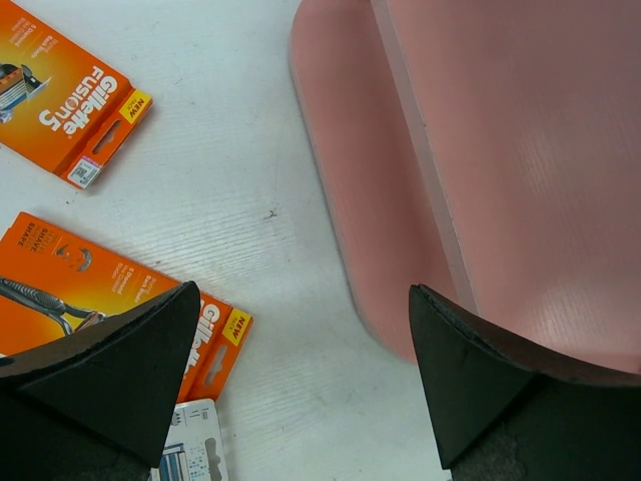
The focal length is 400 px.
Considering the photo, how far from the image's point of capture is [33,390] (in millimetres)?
63

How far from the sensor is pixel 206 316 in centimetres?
31.6

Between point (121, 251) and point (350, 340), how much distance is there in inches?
8.49

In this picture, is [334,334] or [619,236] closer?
[619,236]

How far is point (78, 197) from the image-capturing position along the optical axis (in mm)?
328

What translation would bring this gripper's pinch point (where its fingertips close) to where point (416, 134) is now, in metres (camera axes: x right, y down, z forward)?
(0.054, -0.072, 0.048)

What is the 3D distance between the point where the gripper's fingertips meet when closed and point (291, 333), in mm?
216

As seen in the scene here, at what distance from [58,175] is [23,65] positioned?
9.0 cm

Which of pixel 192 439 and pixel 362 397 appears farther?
pixel 362 397

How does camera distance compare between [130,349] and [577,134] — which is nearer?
[130,349]

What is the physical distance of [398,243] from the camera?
35.9cm

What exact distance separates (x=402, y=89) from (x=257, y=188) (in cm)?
19.3

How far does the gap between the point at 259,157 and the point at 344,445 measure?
274 millimetres

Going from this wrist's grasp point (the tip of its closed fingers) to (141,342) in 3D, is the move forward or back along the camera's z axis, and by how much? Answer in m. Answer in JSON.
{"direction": "back", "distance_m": 0.049}

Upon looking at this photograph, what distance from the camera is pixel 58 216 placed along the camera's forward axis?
323mm

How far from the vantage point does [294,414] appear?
34.9 centimetres

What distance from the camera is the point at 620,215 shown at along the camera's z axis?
211mm

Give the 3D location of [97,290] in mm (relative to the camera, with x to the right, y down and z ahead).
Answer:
(-171, 35, 302)

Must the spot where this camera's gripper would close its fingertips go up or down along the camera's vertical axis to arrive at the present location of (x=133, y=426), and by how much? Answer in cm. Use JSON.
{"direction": "down", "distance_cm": 2.8}

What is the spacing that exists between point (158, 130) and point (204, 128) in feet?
0.131

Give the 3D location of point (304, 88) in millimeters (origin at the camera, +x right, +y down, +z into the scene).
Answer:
(-12, -141, 355)

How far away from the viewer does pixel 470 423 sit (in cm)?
9.0

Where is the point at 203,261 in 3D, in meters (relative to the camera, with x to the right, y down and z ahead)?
(-0.100, 0.014, 0.345)

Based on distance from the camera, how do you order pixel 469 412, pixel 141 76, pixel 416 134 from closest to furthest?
pixel 469 412 → pixel 416 134 → pixel 141 76

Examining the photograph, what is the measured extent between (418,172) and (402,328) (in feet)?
0.476

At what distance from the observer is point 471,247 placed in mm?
189

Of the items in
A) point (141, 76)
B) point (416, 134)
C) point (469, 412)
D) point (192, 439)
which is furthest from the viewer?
point (141, 76)
